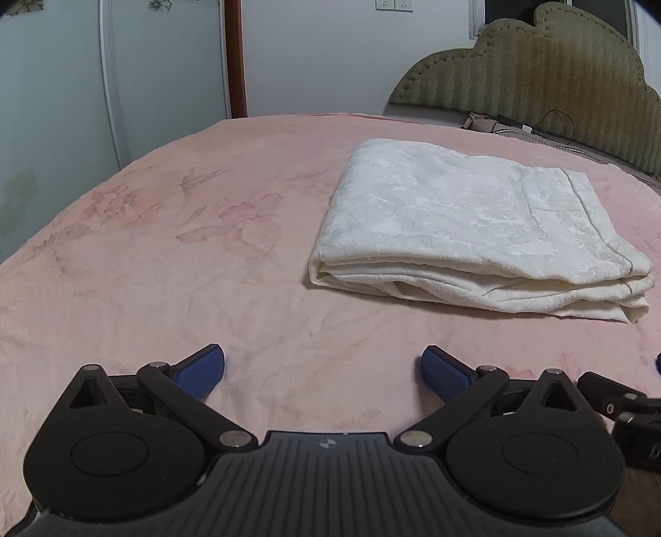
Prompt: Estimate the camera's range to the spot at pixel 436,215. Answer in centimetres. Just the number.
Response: 21.0

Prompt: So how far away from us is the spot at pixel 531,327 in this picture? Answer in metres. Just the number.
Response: 0.166

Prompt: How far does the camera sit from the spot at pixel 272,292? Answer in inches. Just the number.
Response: 7.7

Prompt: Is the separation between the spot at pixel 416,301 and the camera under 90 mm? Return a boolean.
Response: false

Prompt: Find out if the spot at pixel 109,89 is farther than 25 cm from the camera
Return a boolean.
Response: true

